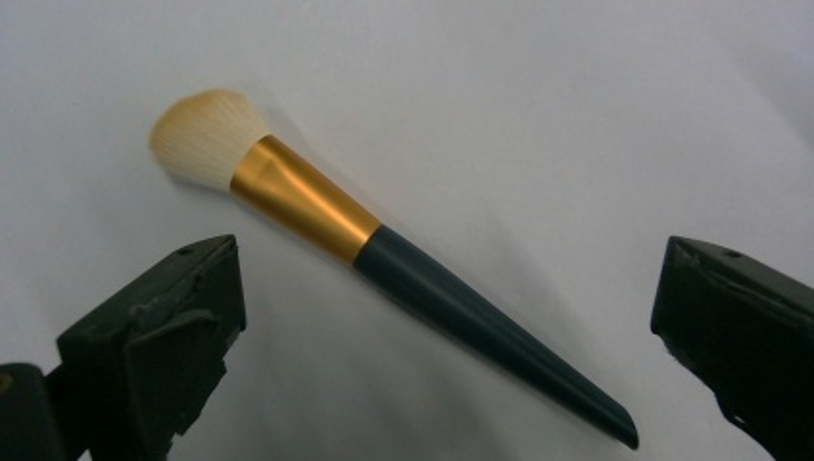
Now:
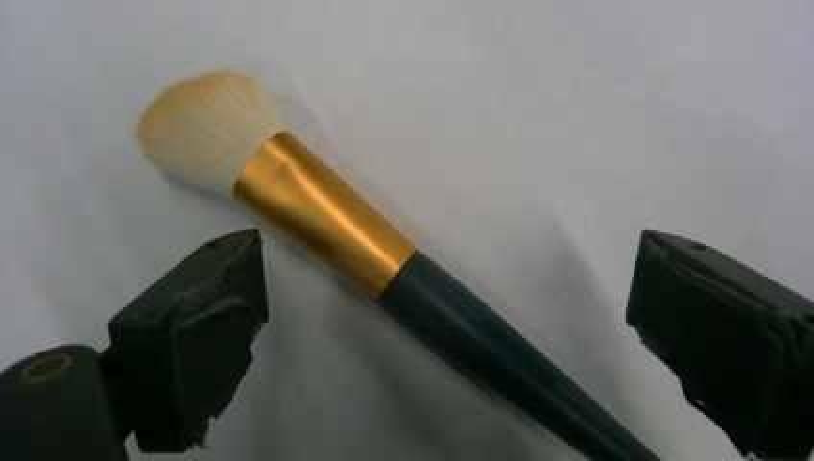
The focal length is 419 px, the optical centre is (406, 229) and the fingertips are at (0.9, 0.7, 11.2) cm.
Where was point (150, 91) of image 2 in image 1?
[158, 108]
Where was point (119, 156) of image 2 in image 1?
[132, 165]
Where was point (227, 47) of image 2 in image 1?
[219, 71]
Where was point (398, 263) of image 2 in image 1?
[367, 236]
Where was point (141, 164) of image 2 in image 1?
[151, 168]
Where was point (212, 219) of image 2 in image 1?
[209, 213]
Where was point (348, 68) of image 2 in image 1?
[321, 82]
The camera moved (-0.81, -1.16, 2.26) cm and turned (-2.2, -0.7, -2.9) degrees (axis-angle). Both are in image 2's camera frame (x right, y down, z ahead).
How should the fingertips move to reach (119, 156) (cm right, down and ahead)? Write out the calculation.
Match in image 1: (132, 165)
Lens distortion: small
Corrected for the turn = (132, 165) rotated by (2.2, 0.7, 2.9) degrees = (141, 135)
Disparity in x = 141 - 119 = 22 px
Pixels from centre = 141 - 406 = -265 px
Depth = (focal length · move right - pixels from centre · move ahead) / disparity = (419 · (-0.81) - (-265) · 2.26) / 22 = (-339.39 - (-598.9)) / 22 = 259.51 / 22 = 11.8 cm
Right of the camera = (x - centre x) · depth / focal length = (119 - 406) · 11.8 / 419 = -8.1 cm
Down from the camera = (y - centre y) · depth / focal length = (156 - 229) · 11.8 / 419 = -2.1 cm
Offset = (right, down, depth) - fingertips = (-8.1, -2.1, 11.8) - (0.9, 0.7, 11.2) = (-9.0, -2.8, 0.6) cm
Between the fingers? no
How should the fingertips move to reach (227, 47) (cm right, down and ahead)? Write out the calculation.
Match in image 1: (219, 71)
Lens distortion: small
Corrected for the turn = (219, 71) rotated by (2.2, 0.7, 2.9) degrees = (231, 44)
Disparity in x = 231 - 227 = 4 px, too small to triangulate
Estimated depth ≈ 12.5 cm
Right of the camera = (x - centre x) · depth / focal length = (227 - 406) · 12.5 / 419 = -5.3 cm
Down from the camera = (y - centre y) · depth / focal length = (47 - 229) · 12.5 / 419 = -5.4 cm
Offset = (right, down, depth) - fingertips = (-5.3, -5.4, 12.5) - (0.9, 0.7, 11.2) = (-6.2, -6.1, 1.3) cm
Between the fingers? no
